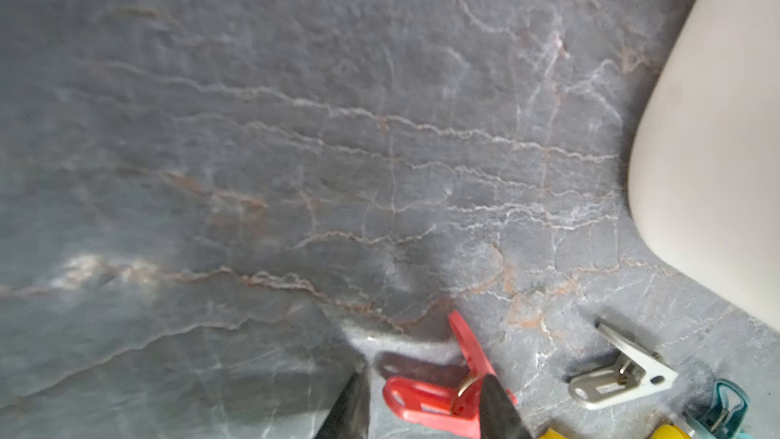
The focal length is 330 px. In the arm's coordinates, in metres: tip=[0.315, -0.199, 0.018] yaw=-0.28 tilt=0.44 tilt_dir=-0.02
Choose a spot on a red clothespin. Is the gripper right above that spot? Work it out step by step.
Red clothespin: at (429, 401)
Going straight down, the gripper lands at: (412, 374)
Offset right in the image ≈ 0.003 m
Offset up in the image ≈ -0.006 m
Image right, in the arm's axes = (cos(yaw), sin(yaw)) = (cos(-0.28), sin(-0.28)) = (0.961, -0.276)
Image up, in the arm's axes = (-sin(yaw), cos(yaw)) = (0.276, 0.961)
Move = offset right × image right + offset up × image up = 0.003 × (0.961, -0.276) + (-0.006) × (0.276, 0.961) = (0.001, -0.007) m
New position = tip + move = (0.315, -0.199) + (0.001, -0.007) = (0.316, -0.206) m
Length of the move = √(0.001² + (-0.007)²) = 0.007 m
Lined up (within 0.02 m)? 0.007 < 0.02, so yes
